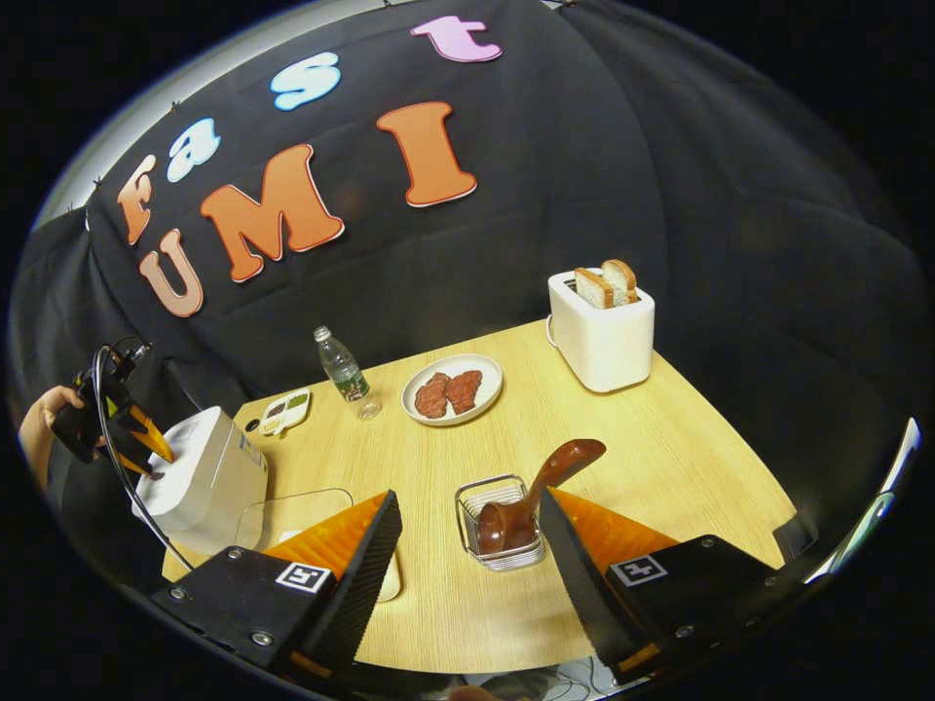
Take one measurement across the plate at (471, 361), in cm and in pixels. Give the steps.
True size ≈ 20.5 cm
Opposite edges: (402, 407), (502, 374)
Size in pixels = √((502 − 402)² + (407 − 374)²) = 105 px
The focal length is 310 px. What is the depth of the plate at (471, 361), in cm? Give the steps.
Depth = focal length × true size ÷ size in pixels = 310 × 20.5 ÷ 105 = 60.5 cm
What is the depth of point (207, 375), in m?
0.73
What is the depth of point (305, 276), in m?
0.67
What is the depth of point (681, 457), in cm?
31.1
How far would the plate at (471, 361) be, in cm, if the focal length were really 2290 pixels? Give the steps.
Depth = focal length × true size ÷ size in pixels = 2290 × 20.5 ÷ 105 = 447.1 cm
